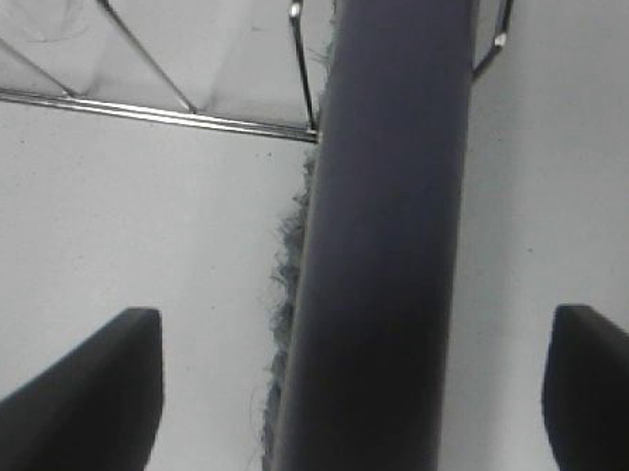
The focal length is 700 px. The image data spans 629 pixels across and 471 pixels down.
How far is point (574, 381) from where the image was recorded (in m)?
0.108

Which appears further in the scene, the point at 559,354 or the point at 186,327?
the point at 186,327

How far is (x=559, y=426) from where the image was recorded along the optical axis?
0.116 metres

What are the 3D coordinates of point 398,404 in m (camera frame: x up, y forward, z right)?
(-0.029, 0.127, 0.015)

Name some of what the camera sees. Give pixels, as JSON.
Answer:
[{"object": "wire rack", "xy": [147, 59]}]

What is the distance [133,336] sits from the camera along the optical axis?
10.7cm

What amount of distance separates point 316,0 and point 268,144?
52 mm

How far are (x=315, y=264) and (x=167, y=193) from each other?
11.6 cm

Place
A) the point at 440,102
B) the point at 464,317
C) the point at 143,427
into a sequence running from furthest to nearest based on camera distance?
the point at 464,317 > the point at 440,102 > the point at 143,427

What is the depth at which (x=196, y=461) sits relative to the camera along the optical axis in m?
0.239

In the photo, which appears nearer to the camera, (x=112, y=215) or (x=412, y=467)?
(x=412, y=467)

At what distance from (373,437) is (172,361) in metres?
0.126

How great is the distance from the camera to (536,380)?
0.773ft

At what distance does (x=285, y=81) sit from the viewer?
9.32 inches

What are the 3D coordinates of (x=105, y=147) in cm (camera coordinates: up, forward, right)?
(3.0, 23.9, -7.0)

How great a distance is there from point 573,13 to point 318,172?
14.2 centimetres

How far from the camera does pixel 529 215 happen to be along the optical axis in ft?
0.770

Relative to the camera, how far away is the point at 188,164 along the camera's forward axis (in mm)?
238
